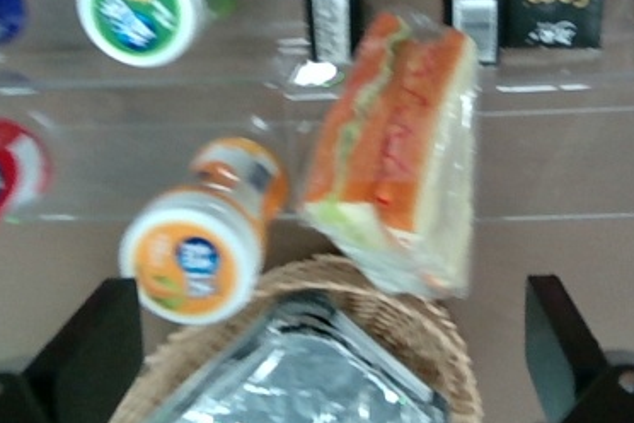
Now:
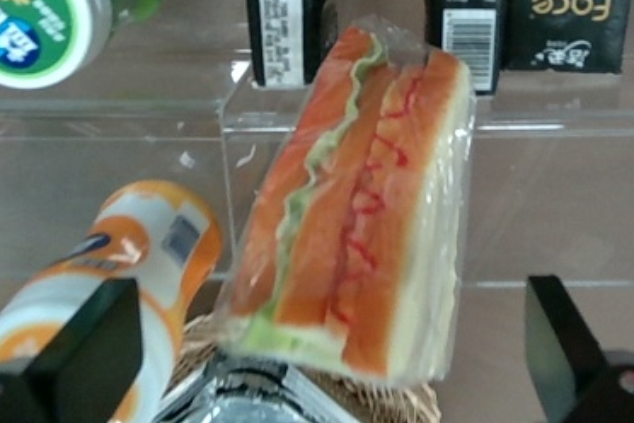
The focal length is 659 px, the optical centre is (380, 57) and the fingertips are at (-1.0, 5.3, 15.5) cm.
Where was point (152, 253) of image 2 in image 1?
[239, 184]
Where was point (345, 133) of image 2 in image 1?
[380, 87]
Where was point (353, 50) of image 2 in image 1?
[385, 29]
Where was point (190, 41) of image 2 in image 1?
[256, 33]
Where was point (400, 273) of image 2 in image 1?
[425, 175]
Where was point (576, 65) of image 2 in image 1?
[564, 43]
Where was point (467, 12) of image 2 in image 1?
[472, 0]
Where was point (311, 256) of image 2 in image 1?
[359, 165]
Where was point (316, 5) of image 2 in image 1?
[357, 0]
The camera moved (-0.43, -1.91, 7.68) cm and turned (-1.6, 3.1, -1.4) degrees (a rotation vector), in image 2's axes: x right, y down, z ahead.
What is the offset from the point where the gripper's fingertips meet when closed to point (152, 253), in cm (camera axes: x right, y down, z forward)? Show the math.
In image 1: (239, 184)
Lens distortion: small
Without the rotation = (239, 184) rotated by (1.6, -3.1, 1.4) degrees = (199, 163)
Shift in y = 163 - 253 = -90 px
Pixels from centre = 163 - 57 = 106 px
Depth = (focal length · move down - pixels from centre · move ahead) / shift = (659 · (-1.91) - 106 · 7.68) / (-90) = (-1258.69 - 814.08) / (-90) = -2072.77 / (-90) = 23.0 cm
Right of the camera = (x - centre x) · depth / focal length = (152 - 380) · 23.0 / 659 = -8.0 cm
Down from the camera = (y - centre y) · depth / focal length = (253 - 57) · 23.0 / 659 = 6.8 cm
Offset = (right, down, depth) - fingertips = (-8.0, 6.8, 23.0) - (-1.0, 5.3, 15.5) = (-7.0, 1.5, 7.5) cm
Would closing now pinch that exact spot? no
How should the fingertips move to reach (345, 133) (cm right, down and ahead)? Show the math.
In image 1: (380, 87)
Lens distortion: small
Without the rotation = (380, 87) rotated by (1.6, -3.1, 1.4) degrees = (344, 68)
Shift in y = 68 - 133 = -65 px
Pixels from centre = 68 - 57 = 11 px
Depth = (focal length · move down - pixels from centre · move ahead) / shift = (659 · (-1.91) - 11 · 7.68) / (-65) = (-1258.69 - 84.48) / (-65) = -1343.17 / (-65) = 20.7 cm
Right of the camera = (x - centre x) · depth / focal length = (345 - 380) · 20.7 / 659 = -1.1 cm
Down from the camera = (y - centre y) · depth / focal length = (133 - 57) · 20.7 / 659 = 2.4 cm
Offset = (right, down, depth) - fingertips = (-1.1, 2.4, 20.7) - (-1.0, 5.3, 15.5) = (-0.1, -2.9, 5.2) cm
Would closing now pinch that exact spot? no
